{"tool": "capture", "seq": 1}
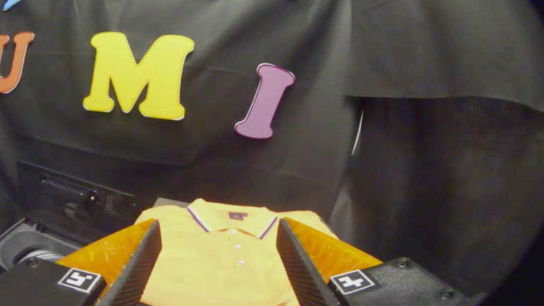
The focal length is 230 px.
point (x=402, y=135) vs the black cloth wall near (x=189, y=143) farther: black cloth wall near (x=189, y=143)
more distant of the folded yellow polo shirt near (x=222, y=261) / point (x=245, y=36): point (x=245, y=36)
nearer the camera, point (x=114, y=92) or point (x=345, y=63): point (x=114, y=92)
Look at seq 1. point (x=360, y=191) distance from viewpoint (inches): 29.4
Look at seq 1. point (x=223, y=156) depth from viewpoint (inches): 32.1
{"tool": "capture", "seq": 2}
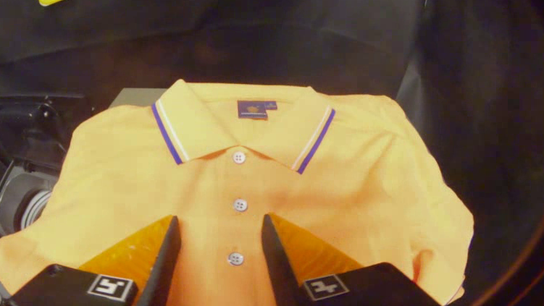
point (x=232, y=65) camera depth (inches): 24.0
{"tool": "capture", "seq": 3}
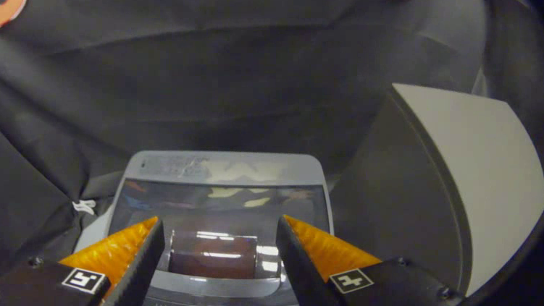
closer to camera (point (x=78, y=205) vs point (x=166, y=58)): point (x=166, y=58)
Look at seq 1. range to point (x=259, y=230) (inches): 15.0
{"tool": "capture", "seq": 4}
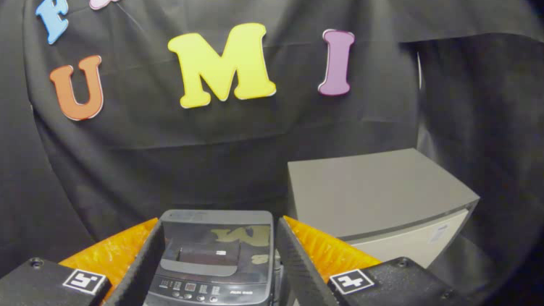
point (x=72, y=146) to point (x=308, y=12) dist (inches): 48.3
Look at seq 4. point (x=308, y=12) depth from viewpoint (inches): 28.2
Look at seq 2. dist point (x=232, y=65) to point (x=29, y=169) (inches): 25.7
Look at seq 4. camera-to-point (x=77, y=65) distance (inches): 25.8
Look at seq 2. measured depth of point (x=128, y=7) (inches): 14.4
